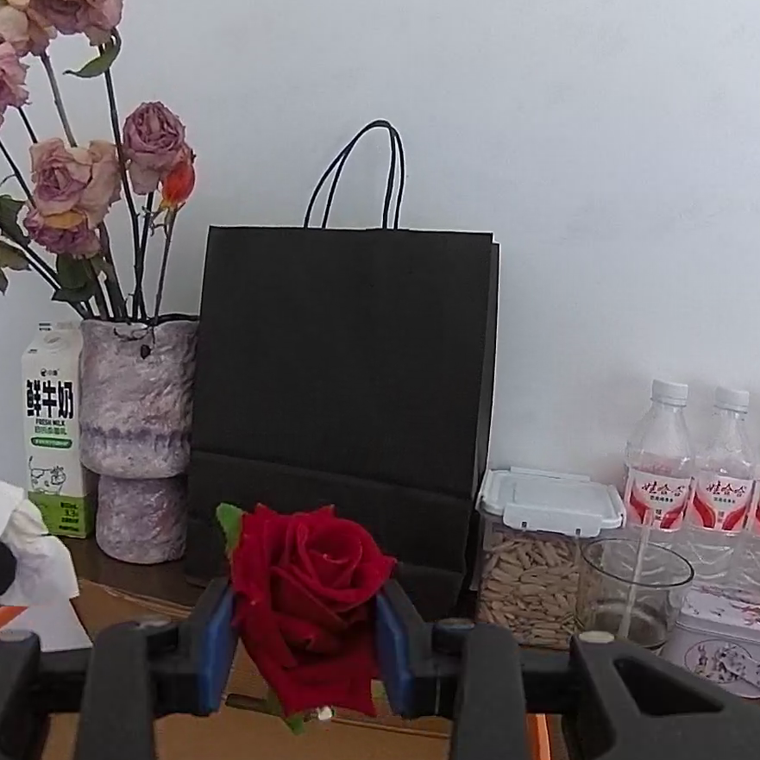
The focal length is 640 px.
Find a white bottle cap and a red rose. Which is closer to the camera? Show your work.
White bottle cap: pixel (670, 393), depth ≈ 47.6 cm
Red rose: pixel (305, 573), depth ≈ 12.9 cm
Compare the depths: 12.9 < 47.6
Closer: red rose
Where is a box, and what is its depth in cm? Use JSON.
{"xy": [727, 639], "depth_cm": 40.2}
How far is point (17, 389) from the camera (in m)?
0.788
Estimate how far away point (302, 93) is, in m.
0.578
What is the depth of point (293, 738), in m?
0.380
